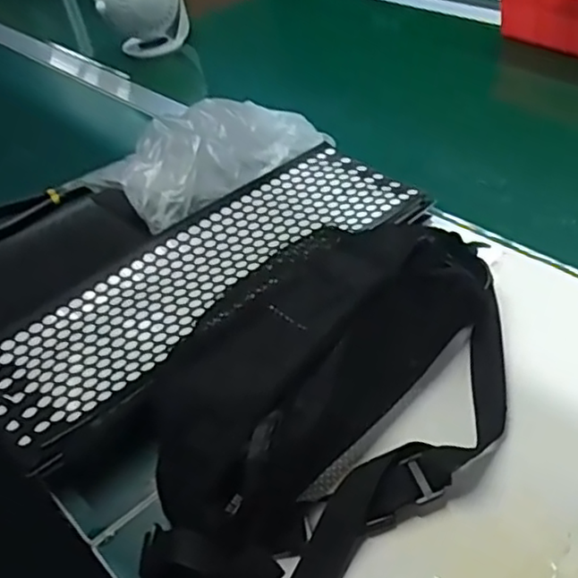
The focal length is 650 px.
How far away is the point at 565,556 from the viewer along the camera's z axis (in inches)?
12.85

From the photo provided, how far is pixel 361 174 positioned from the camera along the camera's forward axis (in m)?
0.608

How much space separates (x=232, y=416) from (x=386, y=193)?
0.279 meters

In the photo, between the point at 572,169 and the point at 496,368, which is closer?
the point at 496,368

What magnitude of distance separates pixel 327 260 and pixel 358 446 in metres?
0.149

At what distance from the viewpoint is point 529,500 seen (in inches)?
14.08

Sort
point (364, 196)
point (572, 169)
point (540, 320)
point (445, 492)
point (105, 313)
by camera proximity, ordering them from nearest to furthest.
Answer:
point (445, 492) < point (540, 320) < point (105, 313) < point (364, 196) < point (572, 169)

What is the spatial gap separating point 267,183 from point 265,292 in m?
0.158

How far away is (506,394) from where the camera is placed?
41.3 centimetres

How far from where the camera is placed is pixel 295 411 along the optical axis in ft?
1.252

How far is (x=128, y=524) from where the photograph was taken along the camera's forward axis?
0.407 m

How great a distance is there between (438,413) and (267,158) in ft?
1.008

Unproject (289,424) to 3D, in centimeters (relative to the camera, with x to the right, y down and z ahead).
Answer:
(0.1, 7.9, 37.5)

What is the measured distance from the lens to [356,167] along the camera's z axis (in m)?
0.618

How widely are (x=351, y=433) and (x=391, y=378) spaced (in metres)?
0.048

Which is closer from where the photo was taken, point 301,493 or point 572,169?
point 301,493

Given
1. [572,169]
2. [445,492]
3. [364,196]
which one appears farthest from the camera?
[572,169]

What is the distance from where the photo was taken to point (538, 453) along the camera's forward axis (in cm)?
37.7

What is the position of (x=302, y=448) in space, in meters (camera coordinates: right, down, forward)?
(0.008, 0.094, 0.377)

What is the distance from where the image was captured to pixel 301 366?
0.401 meters

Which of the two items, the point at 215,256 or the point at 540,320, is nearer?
the point at 540,320

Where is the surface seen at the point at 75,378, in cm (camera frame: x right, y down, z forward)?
(-14.6, 6.4, 47.1)

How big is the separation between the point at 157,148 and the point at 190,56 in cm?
48.2
